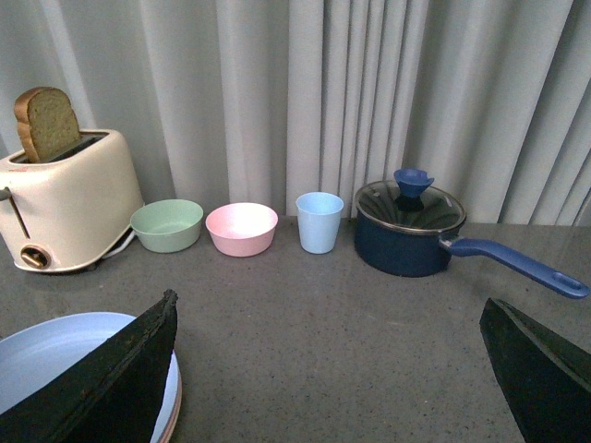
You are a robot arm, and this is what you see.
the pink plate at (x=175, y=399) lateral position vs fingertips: Left by 11.6 cm
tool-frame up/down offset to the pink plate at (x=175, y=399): Down by 22.8 cm
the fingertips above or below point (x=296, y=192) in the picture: Below
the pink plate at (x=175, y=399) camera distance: 32.7 cm
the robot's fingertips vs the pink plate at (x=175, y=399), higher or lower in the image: Higher
